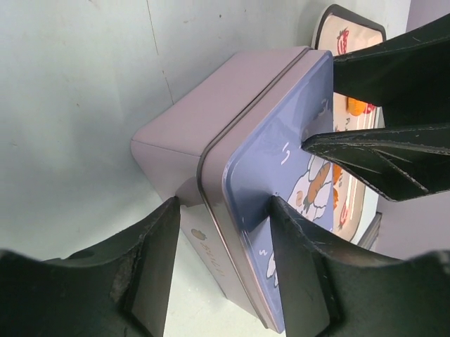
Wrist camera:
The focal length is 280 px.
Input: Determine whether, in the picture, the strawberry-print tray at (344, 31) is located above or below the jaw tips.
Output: above
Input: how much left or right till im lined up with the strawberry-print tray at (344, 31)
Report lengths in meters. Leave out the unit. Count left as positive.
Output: -0.139
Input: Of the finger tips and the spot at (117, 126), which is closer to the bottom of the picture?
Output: the finger tips
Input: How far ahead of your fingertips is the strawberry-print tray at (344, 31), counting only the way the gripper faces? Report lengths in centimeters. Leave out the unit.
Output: 24.3
